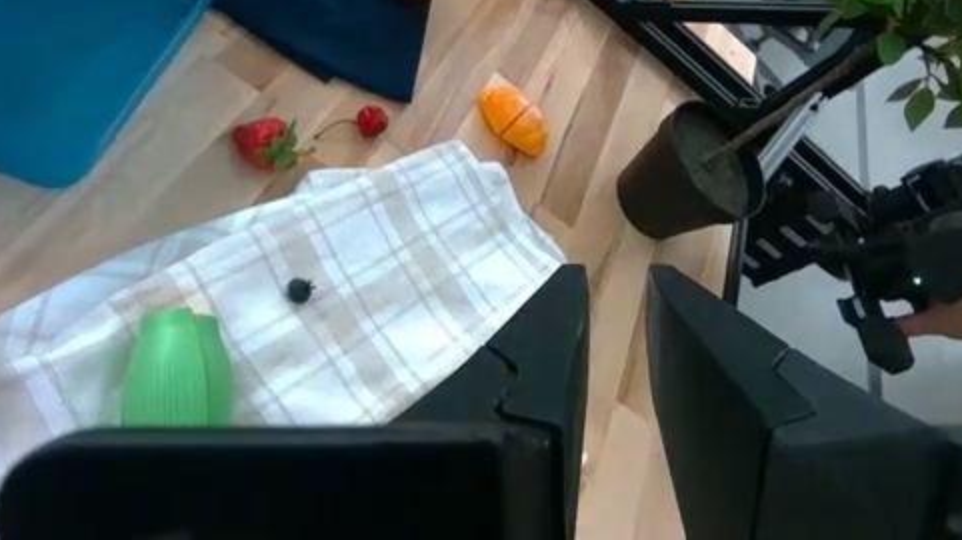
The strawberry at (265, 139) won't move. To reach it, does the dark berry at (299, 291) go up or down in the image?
Up.
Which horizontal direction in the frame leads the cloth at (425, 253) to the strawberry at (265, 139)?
Left.
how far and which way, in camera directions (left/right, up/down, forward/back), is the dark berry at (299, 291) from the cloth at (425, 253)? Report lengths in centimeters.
Left: 5.7 centimeters, down: 1.4 centimeters, back: 7.7 centimeters.
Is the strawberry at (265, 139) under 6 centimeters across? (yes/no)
Yes.
